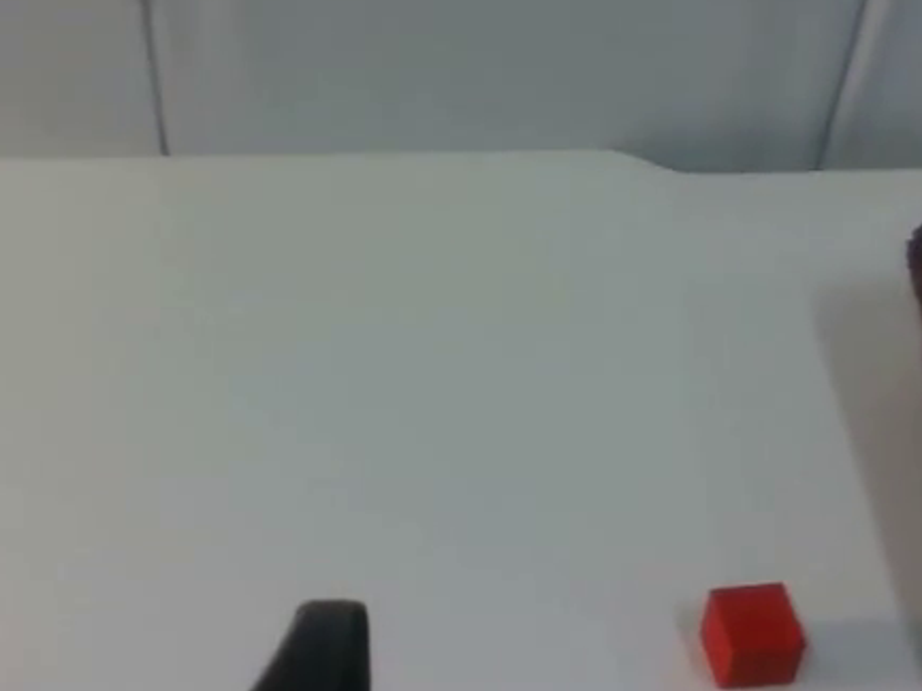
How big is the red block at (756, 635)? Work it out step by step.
Physical size: about 3.7 cm
Edge pixels: (703, 640), (801, 631)
Apparent size = sqrt((801 - 703)^2 + (640 - 631)^2) = 98 px
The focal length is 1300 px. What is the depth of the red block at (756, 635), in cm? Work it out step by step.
Depth = focal length * physical size / apparent size = 1300 * 3.7 / 98 = 49.1 cm
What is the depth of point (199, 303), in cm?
67.9
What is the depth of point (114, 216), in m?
0.733
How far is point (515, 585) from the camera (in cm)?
54.5
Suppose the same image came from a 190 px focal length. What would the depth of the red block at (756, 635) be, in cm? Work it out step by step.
Depth = focal length * physical size / apparent size = 190 * 3.7 / 98 = 7.2 cm
